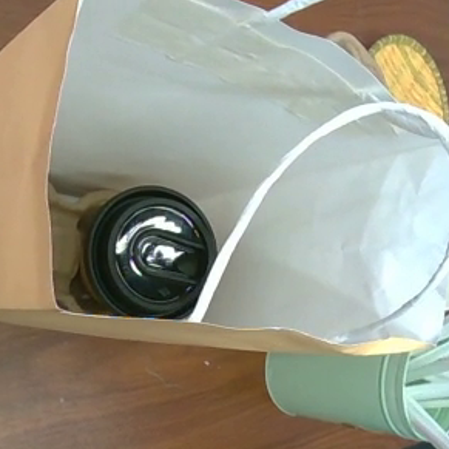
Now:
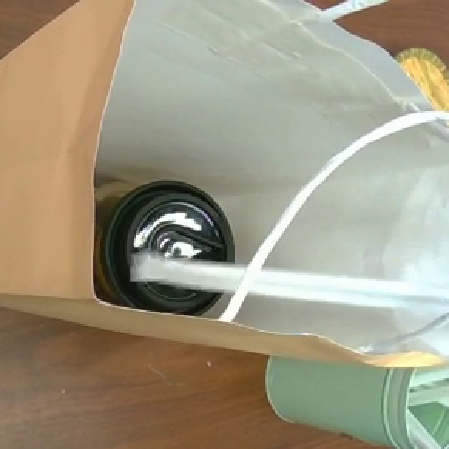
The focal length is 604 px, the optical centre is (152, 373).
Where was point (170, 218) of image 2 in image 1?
[150, 222]
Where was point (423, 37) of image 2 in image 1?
[401, 24]
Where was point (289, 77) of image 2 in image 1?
[248, 77]
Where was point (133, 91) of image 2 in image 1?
[100, 102]
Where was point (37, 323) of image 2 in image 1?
[31, 334]
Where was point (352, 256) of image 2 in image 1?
[331, 247]
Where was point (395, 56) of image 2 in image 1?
[370, 45]
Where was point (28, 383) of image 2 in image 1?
[26, 394]
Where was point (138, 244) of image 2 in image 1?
[119, 251]
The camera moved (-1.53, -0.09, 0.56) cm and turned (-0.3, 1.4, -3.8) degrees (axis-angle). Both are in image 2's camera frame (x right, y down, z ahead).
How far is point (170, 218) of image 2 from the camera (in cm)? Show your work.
In image 1: (150, 222)
Lens distortion: small
Without the rotation = (150, 222) rotated by (0.3, -1.4, 3.8) degrees = (145, 218)
Parallax in x = 145 - 170 = -25 px
Pixels from centre = 145 - 152 = -7 px
Depth = (focal length × move right - pixels from centre × move ahead) / parallax = (604 × (-1.53) - (-7) × 0.56) / (-25) = (-924.12 - (-3.92)) / (-25) = -920.2 / (-25) = 36.8 cm
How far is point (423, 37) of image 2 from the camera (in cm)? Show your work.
In image 1: (401, 24)
Lens distortion: too large to triangulate
Depth ≈ 69.0 cm
